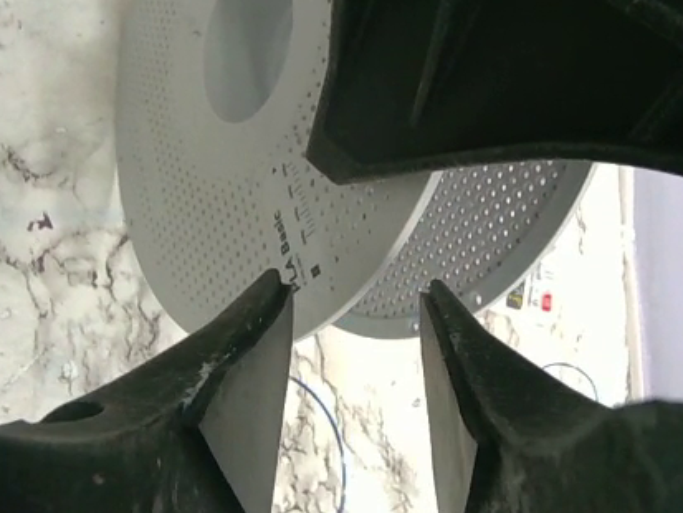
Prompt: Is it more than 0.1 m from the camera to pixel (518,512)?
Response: no

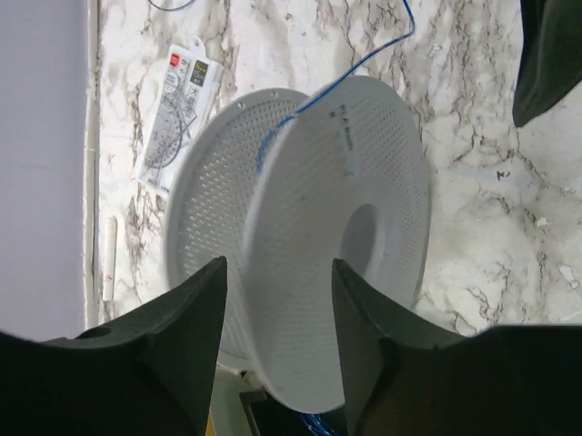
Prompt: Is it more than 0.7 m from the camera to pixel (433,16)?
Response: no

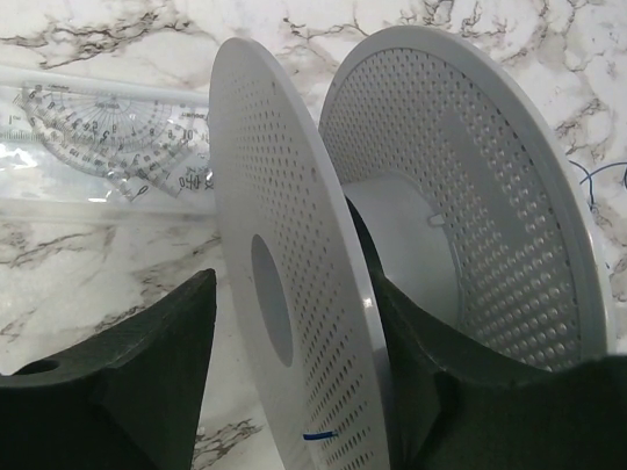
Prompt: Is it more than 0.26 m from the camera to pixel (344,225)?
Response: no

